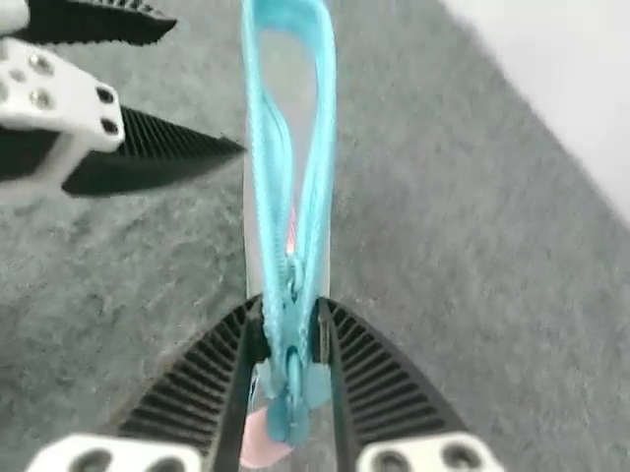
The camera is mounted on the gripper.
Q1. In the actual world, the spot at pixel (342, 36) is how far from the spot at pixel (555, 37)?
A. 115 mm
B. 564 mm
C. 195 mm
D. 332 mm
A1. C. 195 mm

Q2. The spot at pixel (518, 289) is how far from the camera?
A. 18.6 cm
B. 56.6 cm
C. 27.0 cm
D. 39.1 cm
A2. D. 39.1 cm

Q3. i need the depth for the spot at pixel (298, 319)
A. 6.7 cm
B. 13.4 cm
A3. B. 13.4 cm

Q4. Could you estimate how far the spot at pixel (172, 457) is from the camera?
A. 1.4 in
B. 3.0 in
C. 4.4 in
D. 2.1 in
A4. B. 3.0 in

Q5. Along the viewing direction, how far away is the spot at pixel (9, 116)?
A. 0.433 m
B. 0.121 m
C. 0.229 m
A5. B. 0.121 m

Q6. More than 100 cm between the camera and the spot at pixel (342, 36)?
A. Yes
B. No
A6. B. No

